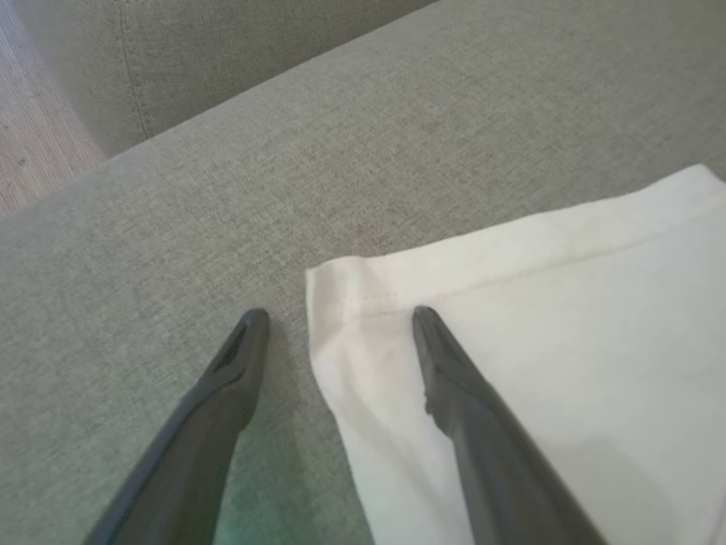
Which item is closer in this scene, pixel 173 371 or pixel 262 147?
pixel 173 371

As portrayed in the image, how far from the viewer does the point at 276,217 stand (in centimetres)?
12.2

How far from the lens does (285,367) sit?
0.101m

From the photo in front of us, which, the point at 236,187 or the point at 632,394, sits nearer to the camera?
the point at 632,394

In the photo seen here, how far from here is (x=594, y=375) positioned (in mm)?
106

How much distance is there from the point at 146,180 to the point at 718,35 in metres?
0.267

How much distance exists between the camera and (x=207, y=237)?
0.116 meters

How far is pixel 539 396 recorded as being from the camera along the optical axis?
10.4 centimetres

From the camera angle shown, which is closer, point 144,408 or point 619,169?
point 144,408

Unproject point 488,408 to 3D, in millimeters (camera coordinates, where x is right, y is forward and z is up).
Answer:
(24, 72, -26)

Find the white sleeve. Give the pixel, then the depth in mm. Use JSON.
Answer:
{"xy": [572, 303], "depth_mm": 112}

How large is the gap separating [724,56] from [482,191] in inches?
6.05

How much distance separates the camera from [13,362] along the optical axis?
9.8cm

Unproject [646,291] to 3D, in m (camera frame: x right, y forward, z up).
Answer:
(0.084, 0.113, -0.006)

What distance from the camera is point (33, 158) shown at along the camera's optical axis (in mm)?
507

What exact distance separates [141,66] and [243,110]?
0.473 feet

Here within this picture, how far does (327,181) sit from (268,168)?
0.87 inches

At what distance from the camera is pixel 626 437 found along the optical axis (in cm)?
9.7
